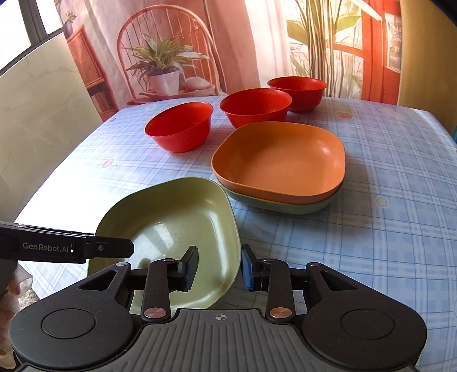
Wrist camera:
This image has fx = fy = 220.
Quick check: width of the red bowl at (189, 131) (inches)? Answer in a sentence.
The estimated width of the red bowl at (189, 131) is 3.7 inches.

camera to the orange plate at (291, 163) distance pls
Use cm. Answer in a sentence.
The range from the camera to the orange plate at (291, 163) is 26.7 centimeters.

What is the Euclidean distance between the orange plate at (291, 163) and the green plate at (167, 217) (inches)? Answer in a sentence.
As the crow flies, the orange plate at (291, 163) to the green plate at (167, 217) is 6.7 inches.

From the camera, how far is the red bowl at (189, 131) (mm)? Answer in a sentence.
From the viewpoint of this photo, the red bowl at (189, 131) is 294 millimeters away.

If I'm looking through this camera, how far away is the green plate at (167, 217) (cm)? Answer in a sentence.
Along the camera's viewing axis, the green plate at (167, 217) is 20.6 centimeters out.

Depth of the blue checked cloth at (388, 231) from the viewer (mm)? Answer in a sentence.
The z-distance from the camera to the blue checked cloth at (388, 231) is 177 millimeters.

